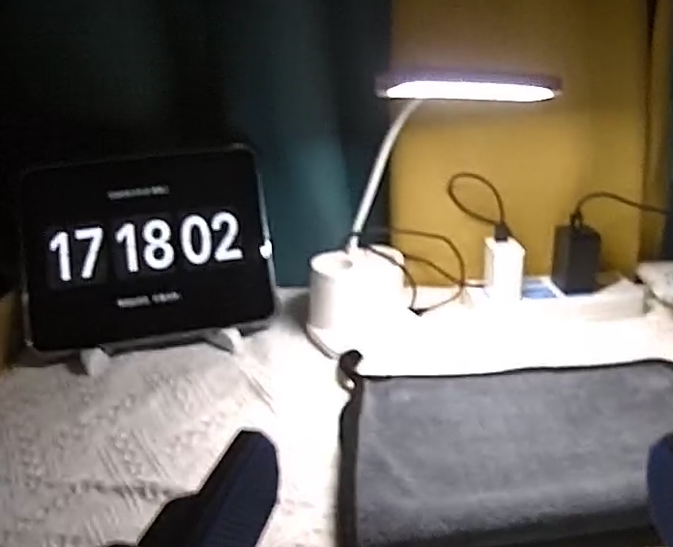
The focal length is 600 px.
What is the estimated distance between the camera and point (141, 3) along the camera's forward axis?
0.544 metres

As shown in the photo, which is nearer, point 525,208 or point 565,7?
point 565,7

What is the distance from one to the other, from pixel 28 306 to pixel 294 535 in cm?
34.7

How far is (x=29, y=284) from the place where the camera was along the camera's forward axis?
0.519 metres

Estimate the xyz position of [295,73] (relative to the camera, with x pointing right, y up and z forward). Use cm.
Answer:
(-4.6, 19.9, 57.3)

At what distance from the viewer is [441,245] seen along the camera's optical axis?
0.641 m

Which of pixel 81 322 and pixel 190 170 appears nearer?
pixel 81 322

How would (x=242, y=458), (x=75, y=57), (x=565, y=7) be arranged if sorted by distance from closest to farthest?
(x=242, y=458), (x=565, y=7), (x=75, y=57)

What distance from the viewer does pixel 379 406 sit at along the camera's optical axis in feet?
1.462

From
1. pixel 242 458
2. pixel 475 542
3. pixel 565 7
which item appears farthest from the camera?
pixel 565 7

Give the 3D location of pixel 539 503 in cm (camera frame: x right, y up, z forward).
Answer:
(11.5, -13.6, 31.5)

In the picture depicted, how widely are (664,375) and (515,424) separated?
0.521ft

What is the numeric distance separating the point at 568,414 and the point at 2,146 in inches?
24.66

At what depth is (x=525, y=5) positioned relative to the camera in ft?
1.668

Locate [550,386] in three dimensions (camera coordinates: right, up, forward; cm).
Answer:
(17.5, -9.4, 46.2)

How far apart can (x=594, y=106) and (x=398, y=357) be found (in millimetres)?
318

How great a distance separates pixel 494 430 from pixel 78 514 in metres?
0.302

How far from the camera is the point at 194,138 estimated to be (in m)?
0.607

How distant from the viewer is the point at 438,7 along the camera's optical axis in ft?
1.738

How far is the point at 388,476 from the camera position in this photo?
14.15 inches

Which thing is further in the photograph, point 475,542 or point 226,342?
point 226,342

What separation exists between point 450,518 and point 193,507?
0.850 feet

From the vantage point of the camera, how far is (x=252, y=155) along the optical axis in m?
0.602
